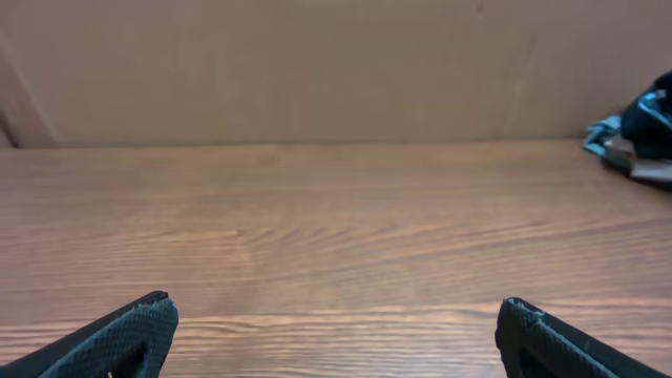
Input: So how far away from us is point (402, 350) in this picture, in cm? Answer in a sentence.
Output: Point (402, 350) has a depth from the camera of 26.7 cm.
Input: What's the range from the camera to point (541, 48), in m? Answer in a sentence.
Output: Measured from the camera, point (541, 48) is 0.545 m away.
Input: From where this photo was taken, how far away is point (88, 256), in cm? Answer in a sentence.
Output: Point (88, 256) appears at a camera distance of 35.7 cm.
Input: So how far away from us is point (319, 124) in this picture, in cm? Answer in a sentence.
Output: Seen from the camera, point (319, 124) lies at a depth of 60.3 cm.
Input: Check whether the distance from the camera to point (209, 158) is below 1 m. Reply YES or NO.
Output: YES.
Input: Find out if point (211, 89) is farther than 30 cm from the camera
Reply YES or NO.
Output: YES.
